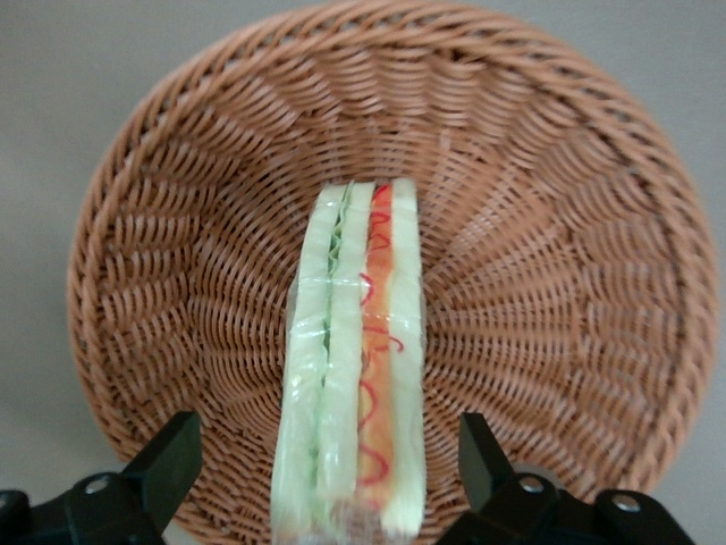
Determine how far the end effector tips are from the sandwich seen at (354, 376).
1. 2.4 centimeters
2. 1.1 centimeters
1.

